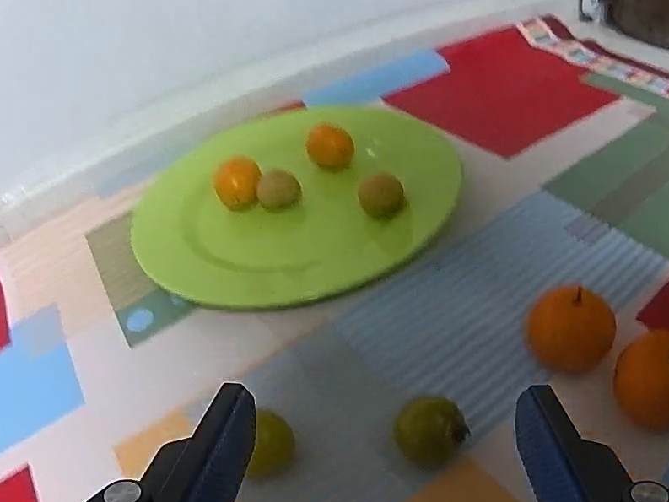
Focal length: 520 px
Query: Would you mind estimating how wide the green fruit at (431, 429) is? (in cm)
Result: 2.7 cm
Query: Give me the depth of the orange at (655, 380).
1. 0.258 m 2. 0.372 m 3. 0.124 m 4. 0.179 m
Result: 4.
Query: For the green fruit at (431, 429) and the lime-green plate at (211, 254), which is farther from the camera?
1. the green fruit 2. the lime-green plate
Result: 2.
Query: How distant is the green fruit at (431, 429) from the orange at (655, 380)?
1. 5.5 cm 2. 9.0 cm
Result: 2.
